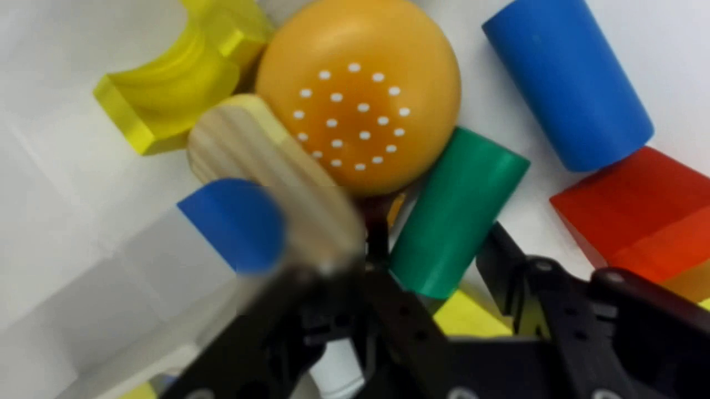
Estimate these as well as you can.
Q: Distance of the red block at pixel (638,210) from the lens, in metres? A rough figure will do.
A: Approx. 0.13 metres
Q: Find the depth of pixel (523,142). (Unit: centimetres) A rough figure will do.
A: Approx. 16 centimetres
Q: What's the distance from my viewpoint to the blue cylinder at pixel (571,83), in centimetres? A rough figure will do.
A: Approx. 13 centimetres
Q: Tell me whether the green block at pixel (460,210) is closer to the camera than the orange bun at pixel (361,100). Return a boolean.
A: False
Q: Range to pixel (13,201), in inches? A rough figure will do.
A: Approx. 8 inches
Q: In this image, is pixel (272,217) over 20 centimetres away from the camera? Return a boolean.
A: False
